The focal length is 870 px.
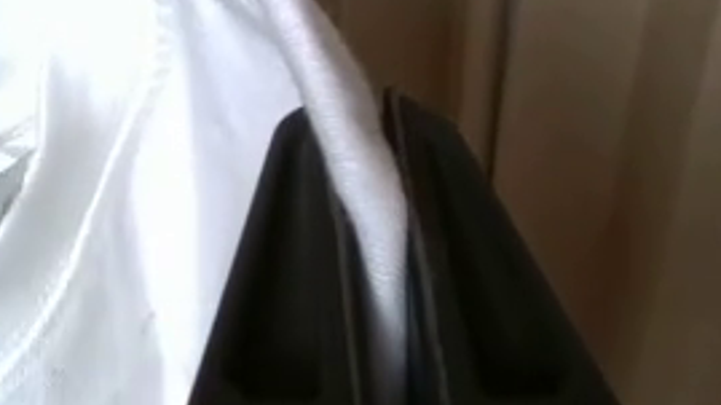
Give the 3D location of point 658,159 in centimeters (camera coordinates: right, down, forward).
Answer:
(28.6, -4.2, 85.6)

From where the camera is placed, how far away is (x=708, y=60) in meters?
0.76

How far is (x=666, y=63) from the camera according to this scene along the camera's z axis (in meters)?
0.78

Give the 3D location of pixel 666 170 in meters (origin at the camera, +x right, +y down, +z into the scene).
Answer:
(0.294, -0.032, 0.857)

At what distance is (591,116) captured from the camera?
0.86m

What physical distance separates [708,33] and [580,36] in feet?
0.37

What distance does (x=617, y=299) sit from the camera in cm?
101.5

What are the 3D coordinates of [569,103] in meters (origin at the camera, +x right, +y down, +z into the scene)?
(0.204, -0.098, 0.865)

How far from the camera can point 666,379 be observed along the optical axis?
3.492 feet

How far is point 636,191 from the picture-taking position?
0.90 metres

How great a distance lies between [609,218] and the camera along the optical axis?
3.086ft

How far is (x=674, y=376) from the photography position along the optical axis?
1051 mm

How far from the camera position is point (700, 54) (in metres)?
0.76
